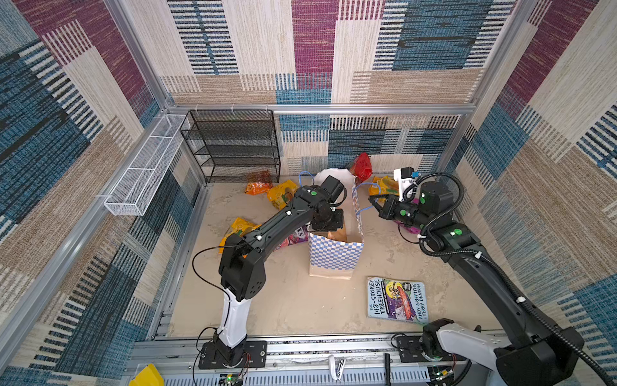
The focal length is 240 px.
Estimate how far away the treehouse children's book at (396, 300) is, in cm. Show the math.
Endpoints: (367, 297), (426, 302)
Real size ~ 19.8 cm
Size in pixels = sqrt((426 - 367)**2 + (302 - 297)**2) = 59 px
Distance = focal length * real size / size in pixels = 240 * 19.8 / 59 = 80.5 cm
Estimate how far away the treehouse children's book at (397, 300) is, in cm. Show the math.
Endpoints: (395, 320), (399, 279)
Real size ~ 13.5 cm
Size in pixels = sqrt((399 - 395)**2 + (320 - 279)**2) = 41 px
Distance = focal length * real size / size in pixels = 240 * 13.5 / 41 = 79.0 cm
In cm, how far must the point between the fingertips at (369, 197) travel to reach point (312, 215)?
20.8
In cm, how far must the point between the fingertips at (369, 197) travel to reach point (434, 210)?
21.3
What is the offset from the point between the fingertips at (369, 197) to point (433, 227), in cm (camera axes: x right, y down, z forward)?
10.2, 7.0, -18.2
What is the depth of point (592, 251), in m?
0.583
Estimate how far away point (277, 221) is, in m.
0.562
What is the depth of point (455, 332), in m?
0.607
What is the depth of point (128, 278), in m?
0.753
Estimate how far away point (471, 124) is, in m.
1.022
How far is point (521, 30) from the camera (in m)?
0.770
